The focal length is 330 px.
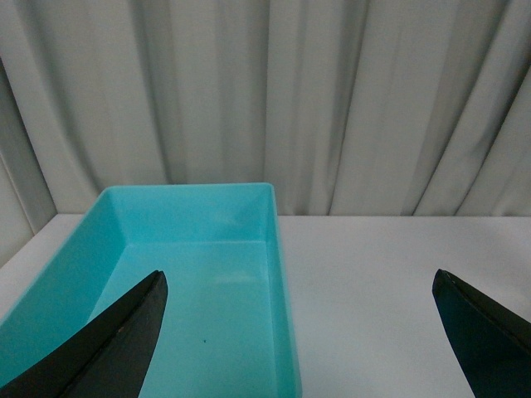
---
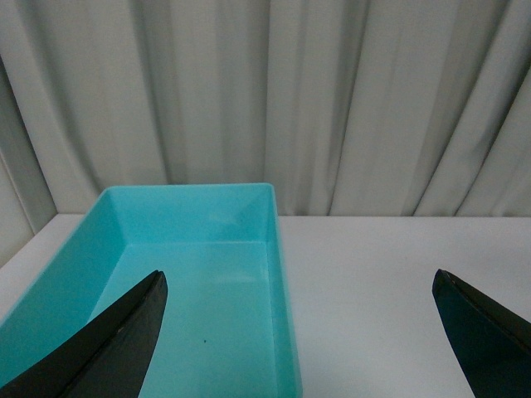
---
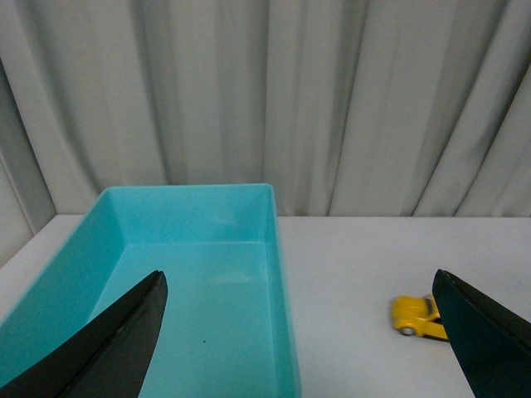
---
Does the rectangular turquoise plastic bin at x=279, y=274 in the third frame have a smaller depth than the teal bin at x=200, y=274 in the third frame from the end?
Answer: Yes
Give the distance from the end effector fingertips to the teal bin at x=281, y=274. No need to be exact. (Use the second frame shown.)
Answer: 21 centimetres
